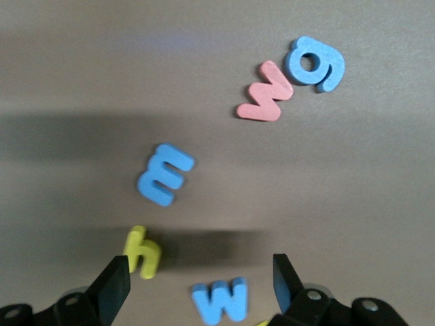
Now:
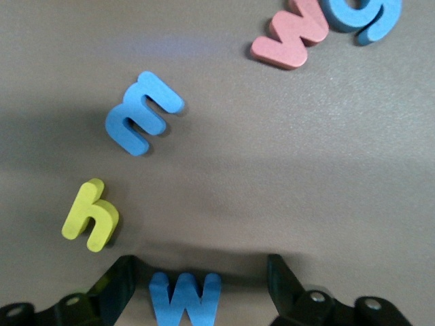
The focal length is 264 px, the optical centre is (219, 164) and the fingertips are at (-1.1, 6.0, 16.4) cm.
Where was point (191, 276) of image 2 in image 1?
[222, 281]
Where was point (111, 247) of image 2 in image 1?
[160, 272]
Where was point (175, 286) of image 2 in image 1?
[211, 291]
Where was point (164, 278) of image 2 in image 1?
[203, 286]
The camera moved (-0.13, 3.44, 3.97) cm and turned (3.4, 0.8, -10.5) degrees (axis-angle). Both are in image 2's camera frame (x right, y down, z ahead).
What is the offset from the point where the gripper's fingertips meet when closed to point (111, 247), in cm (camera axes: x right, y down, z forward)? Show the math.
Same point in image 1: (160, 272)
Lens distortion: small
Corrected for the turn = (160, 272) rotated by (-3.4, -0.8, 10.5) degrees = (134, 278)
Shift in y = 278 - 247 = 31 px
Pixels from centre = 278 - 164 = 114 px
Depth = (focal length * move down - pixels from centre * move ahead) / shift = (264 * 3.44 - 114 * 3.97) / 31 = (908.16 - 452.58) / 31 = 455.58 / 31 = 14.7 cm
Right of the camera = (x - centre x) * depth / focal length = (111 - 219) * 14.7 / 264 = -6.0 cm
Down from the camera = (y - centre y) * depth / focal length = (247 - 164) * 14.7 / 264 = 4.6 cm
From the fingertips = (right, down, depth) - fingertips = (-6.0, 4.6, 14.7) - (-1.1, 6.0, 16.4) = (-4.9, -1.4, -1.7) cm
Would closing now pinch that exact spot? maybe
